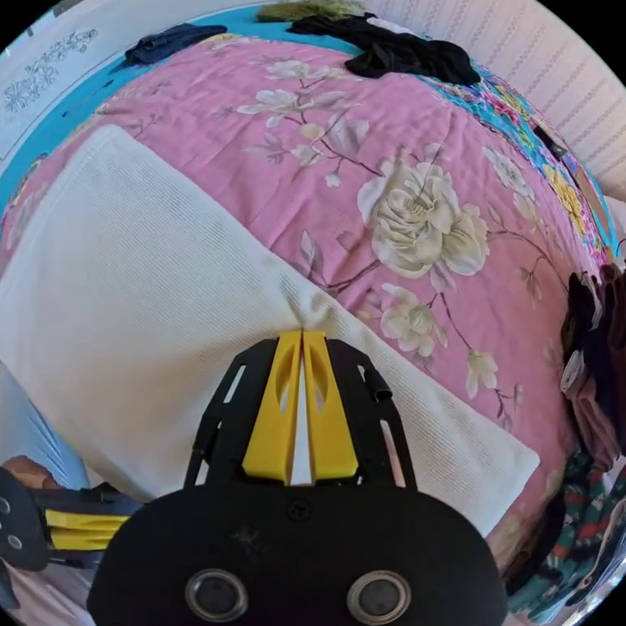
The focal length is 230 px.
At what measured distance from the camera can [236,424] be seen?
2.62 inches

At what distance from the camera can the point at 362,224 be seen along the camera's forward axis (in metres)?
0.198

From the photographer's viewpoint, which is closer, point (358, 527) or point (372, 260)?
point (358, 527)

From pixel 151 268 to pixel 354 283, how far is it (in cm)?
16.5

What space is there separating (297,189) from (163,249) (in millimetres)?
130

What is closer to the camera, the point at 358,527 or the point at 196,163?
the point at 358,527

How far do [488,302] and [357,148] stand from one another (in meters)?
0.214

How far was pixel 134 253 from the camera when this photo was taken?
0.155 metres

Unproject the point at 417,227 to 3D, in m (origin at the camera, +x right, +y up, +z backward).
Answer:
(0.102, 0.084, -0.202)

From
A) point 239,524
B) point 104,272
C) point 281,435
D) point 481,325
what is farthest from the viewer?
point 481,325

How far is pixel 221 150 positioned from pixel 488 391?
35.9 centimetres

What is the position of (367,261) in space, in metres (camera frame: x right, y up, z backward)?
(0.046, 0.044, -0.188)

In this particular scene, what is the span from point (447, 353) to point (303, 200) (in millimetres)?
185

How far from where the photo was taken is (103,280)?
0.481ft

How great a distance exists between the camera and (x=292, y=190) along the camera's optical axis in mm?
198

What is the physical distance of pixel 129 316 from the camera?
0.470ft

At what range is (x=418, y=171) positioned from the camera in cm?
21.8

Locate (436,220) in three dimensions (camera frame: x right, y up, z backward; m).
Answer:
(0.127, 0.096, -0.206)

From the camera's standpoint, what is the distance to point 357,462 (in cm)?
5.8

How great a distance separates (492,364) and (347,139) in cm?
28.2

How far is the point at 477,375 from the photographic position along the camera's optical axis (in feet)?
0.562

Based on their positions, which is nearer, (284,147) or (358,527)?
(358,527)

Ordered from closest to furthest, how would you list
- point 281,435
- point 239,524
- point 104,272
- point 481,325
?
point 239,524, point 281,435, point 104,272, point 481,325
